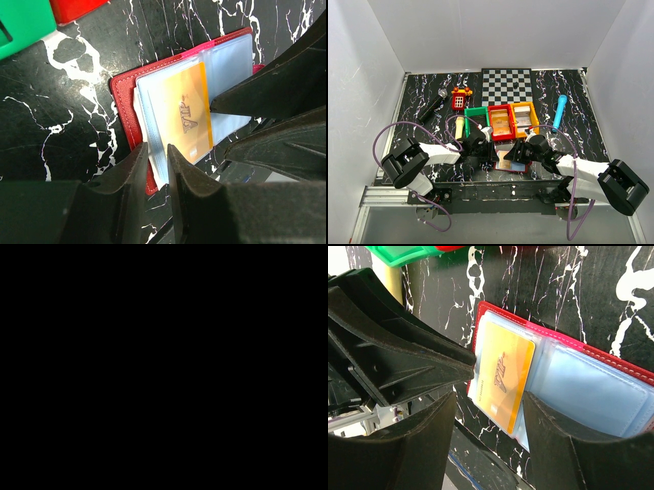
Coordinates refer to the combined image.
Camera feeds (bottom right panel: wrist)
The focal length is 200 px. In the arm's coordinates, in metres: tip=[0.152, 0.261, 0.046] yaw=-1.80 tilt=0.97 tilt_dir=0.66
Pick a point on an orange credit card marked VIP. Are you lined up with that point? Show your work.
Orange credit card marked VIP: pixel (504, 370)
Going straight down, the gripper lands at: (508, 389)
Gap right in the image ≈ -0.005 m
Gap up in the image ≈ 0.014 m
Image right, in the arm's axes = (cos(yaw), sin(yaw)) = (cos(-1.80), sin(-1.80)) = (-0.227, -0.974)
Image up, in the arm's axes = (-sin(yaw), cos(yaw)) = (0.974, -0.227)
Move = gap right × image right + gap up × image up = -0.005 × (-0.227, -0.974) + 0.014 × (0.974, -0.227) = (0.015, 0.002) m
Target = tip + move = (0.152, 0.261) + (0.015, 0.002) = (0.167, 0.263) m
Length of the move = √(0.015² + 0.002²) = 0.015 m
Lined up (within 0.02 m)? 0.015 < 0.02, so yes
